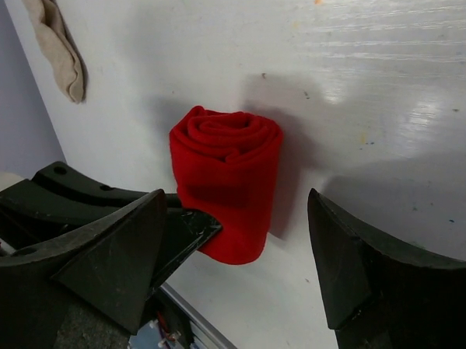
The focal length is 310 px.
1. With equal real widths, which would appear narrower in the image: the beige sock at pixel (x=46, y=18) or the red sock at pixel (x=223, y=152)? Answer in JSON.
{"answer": "the beige sock"}
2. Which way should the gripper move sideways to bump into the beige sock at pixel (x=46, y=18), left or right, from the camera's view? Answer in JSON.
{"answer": "left"}
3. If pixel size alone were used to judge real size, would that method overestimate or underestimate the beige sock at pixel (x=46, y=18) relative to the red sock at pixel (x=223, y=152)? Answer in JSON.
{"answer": "underestimate"}
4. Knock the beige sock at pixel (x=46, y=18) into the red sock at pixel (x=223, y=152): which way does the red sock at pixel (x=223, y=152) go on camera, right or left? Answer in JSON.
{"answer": "right"}
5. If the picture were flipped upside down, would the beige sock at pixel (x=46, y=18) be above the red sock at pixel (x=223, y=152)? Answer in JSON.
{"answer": "no"}
